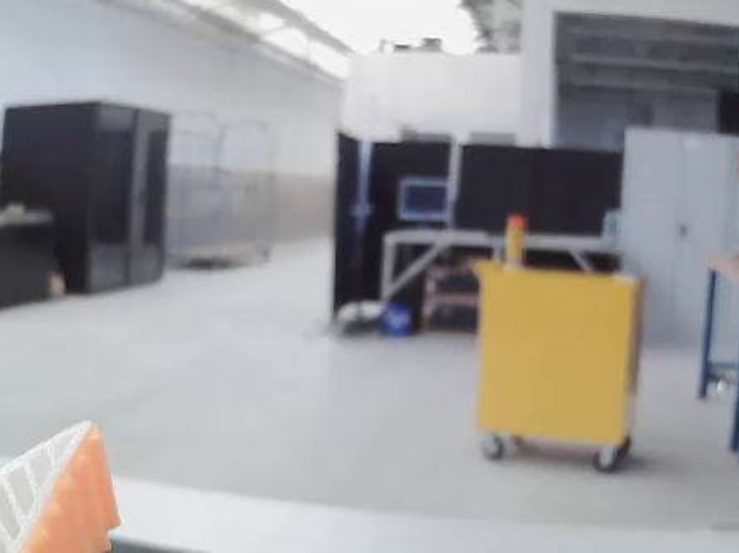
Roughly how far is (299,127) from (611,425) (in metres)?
5.582

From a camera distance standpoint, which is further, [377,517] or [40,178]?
[40,178]

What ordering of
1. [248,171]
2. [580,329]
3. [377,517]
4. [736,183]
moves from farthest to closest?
1. [248,171]
2. [736,183]
3. [580,329]
4. [377,517]

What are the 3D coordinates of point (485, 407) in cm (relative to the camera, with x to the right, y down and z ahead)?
(47.8, 54.3, 375.1)

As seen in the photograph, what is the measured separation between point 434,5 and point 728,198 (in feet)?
10.507

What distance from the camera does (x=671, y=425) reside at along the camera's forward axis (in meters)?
4.571

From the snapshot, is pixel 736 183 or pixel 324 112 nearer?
pixel 736 183

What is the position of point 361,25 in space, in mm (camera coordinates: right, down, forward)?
(-97, -2227, 7861)

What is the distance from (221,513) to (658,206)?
5.187 meters

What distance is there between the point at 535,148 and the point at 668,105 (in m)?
1.015

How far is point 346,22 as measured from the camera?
25.846 ft

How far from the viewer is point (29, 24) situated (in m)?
5.705

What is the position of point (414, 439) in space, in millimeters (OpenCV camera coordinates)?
(201, 742, 4141)

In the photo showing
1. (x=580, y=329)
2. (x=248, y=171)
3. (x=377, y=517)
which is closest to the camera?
(x=377, y=517)

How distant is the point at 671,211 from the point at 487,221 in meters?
1.289

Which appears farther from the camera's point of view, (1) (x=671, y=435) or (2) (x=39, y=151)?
(2) (x=39, y=151)

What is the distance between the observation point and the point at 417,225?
6579 millimetres

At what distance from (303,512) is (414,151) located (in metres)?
5.443

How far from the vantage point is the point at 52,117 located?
6071 millimetres

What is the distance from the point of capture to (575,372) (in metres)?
3.586

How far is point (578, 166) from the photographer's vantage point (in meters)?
6.077

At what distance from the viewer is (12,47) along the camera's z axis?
560.8 cm

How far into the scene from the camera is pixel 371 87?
7.476 m
